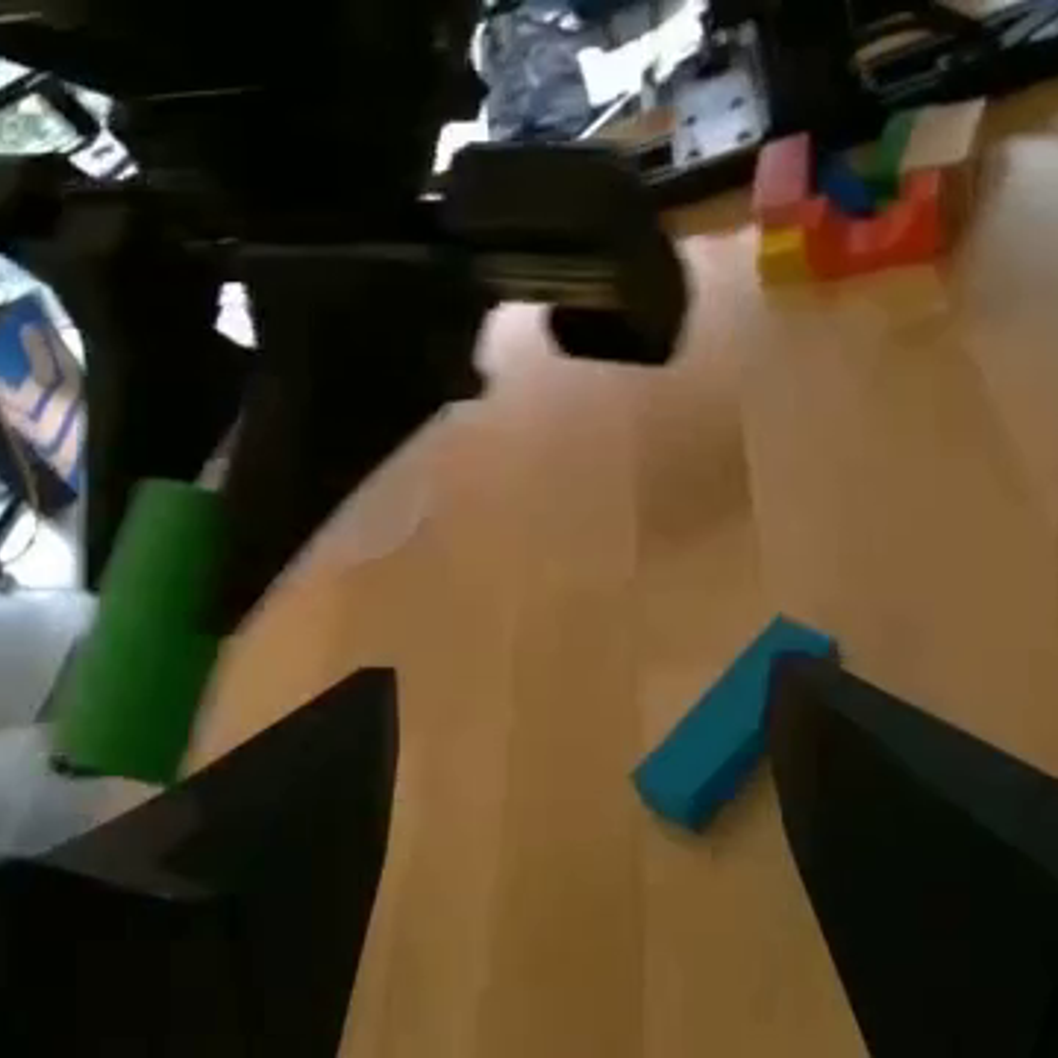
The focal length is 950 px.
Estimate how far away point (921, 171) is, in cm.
45.1
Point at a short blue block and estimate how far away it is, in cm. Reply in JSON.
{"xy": [724, 724], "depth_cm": 29.5}
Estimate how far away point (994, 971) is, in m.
0.065
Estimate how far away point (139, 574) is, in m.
0.195
